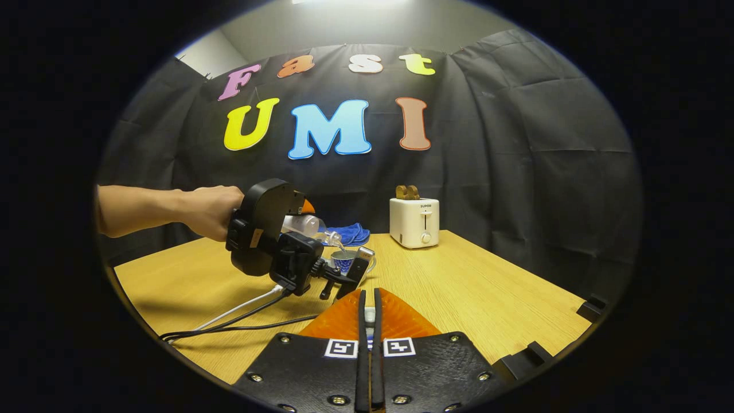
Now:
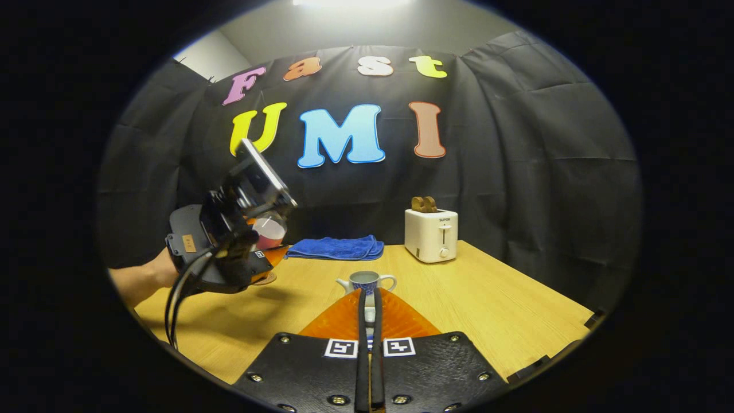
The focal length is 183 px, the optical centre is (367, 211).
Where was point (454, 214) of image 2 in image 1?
[435, 201]
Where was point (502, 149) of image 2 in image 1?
[486, 142]
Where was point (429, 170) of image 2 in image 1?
[414, 162]
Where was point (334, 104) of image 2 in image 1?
[324, 100]
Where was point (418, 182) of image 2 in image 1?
[403, 173]
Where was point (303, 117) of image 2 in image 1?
[294, 111]
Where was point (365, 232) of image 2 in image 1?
[352, 221]
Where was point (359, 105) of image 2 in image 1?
[348, 101]
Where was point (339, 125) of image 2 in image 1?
[329, 119]
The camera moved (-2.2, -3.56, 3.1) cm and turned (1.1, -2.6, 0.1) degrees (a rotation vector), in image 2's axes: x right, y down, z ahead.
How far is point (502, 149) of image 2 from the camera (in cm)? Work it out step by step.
Same point in image 1: (486, 142)
Lens distortion: too large to triangulate
Depth by eye ≈ 59.3 cm
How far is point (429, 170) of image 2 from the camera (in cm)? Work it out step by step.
Same point in image 1: (414, 162)
Lens distortion: too large to triangulate
Depth by eye ≈ 72.3 cm
